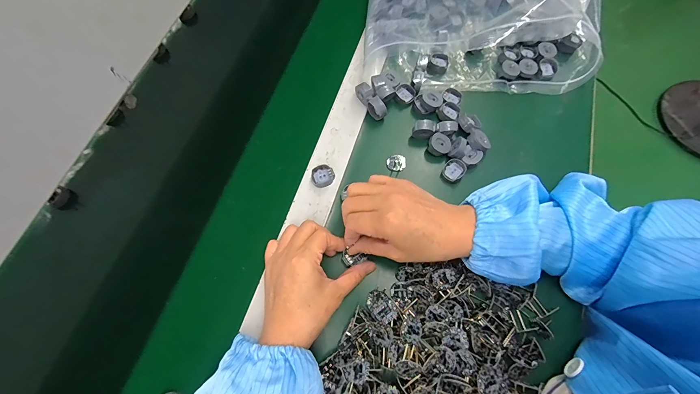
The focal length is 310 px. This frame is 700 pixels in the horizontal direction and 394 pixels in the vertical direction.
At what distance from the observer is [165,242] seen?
2.571ft

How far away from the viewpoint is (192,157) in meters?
0.882

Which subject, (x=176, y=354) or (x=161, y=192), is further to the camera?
(x=161, y=192)

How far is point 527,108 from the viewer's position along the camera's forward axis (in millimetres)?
423

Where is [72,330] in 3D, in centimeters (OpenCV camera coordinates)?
(-50.4, 24.2, 55.4)

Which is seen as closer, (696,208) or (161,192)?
(696,208)

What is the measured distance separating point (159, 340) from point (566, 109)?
23.16 inches

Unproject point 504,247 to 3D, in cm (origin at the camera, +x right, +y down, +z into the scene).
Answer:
(13.5, 4.5, 26.8)

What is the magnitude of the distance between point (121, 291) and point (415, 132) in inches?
27.57

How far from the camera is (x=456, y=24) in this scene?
46.8cm

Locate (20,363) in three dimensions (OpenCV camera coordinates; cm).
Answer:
(-49.7, 25.1, 46.0)

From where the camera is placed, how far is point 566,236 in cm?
29.1

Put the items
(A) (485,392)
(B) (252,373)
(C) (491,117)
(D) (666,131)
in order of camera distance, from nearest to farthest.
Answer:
(B) (252,373), (A) (485,392), (C) (491,117), (D) (666,131)

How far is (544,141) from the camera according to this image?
405 millimetres

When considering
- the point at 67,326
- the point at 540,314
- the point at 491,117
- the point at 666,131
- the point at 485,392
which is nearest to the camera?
the point at 485,392

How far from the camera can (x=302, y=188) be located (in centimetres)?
38.5

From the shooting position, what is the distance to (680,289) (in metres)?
0.223

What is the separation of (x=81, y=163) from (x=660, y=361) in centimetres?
79.6

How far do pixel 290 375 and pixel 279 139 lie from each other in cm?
29.5

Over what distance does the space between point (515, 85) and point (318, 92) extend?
11.30 inches

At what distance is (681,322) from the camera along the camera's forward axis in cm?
24.2

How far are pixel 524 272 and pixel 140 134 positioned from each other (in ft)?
2.858

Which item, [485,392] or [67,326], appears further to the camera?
[67,326]
